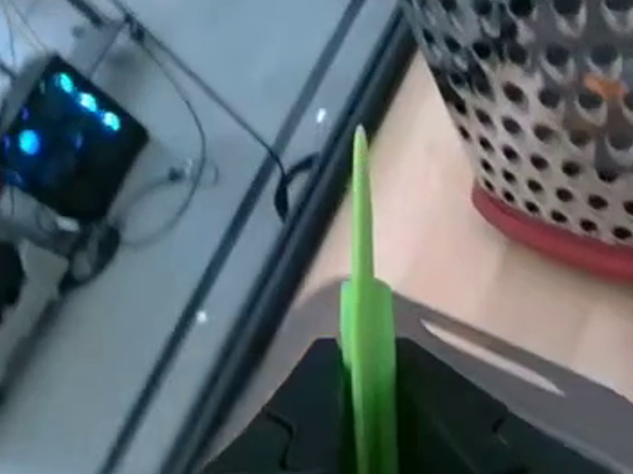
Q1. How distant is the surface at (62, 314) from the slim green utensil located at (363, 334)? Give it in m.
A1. Roughly 2.22 metres.

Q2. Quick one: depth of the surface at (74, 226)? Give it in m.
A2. Roughly 2.29 metres.

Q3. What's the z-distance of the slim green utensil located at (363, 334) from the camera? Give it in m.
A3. Roughly 0.09 metres.

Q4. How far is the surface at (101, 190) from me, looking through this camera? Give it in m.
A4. Roughly 2.31 metres.

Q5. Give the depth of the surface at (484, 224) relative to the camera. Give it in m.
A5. Roughly 0.30 metres.

